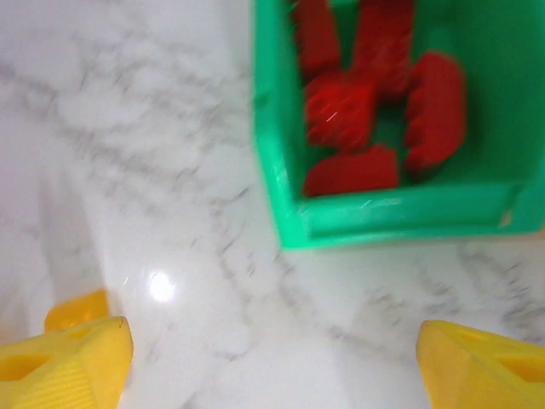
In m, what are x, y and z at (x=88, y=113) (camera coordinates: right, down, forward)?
(-0.141, -0.071, 0.254)

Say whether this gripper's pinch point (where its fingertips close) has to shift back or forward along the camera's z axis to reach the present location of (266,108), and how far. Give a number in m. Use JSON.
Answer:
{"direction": "forward", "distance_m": 0.043}

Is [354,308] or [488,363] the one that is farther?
[354,308]

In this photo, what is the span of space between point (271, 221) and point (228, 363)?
3.40 inches

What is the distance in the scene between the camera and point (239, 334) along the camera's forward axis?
195mm

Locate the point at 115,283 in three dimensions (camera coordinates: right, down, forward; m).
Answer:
(-0.103, 0.050, 0.218)

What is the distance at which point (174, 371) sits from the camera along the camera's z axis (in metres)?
0.198

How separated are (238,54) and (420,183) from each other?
15.2 cm

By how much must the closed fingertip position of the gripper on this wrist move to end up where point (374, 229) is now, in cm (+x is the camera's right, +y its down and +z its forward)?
(4.8, -2.5, 6.6)

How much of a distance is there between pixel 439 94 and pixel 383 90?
0.103 ft

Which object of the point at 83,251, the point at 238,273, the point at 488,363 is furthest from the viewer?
the point at 83,251

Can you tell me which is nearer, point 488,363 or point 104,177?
point 488,363

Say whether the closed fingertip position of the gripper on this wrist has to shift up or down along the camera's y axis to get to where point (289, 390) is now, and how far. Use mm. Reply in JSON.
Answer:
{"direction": "down", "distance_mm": 65}

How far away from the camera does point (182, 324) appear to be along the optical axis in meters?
0.203

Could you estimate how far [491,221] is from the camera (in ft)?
0.492

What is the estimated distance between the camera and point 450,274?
180mm

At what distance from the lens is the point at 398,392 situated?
0.565 ft

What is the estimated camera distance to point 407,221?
15.5 centimetres

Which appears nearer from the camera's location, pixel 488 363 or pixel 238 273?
pixel 488 363

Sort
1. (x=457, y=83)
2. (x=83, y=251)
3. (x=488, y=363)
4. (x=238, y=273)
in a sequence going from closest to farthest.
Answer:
1. (x=488, y=363)
2. (x=457, y=83)
3. (x=238, y=273)
4. (x=83, y=251)

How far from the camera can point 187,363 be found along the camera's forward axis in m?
0.197

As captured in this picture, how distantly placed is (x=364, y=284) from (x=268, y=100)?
0.114 metres

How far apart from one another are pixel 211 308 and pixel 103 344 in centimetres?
12.5

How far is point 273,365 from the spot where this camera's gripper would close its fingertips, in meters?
0.108

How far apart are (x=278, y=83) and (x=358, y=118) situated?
45 mm

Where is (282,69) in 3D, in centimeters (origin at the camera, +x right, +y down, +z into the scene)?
(0.5, -6.3, 15.4)

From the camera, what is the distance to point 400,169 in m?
0.189
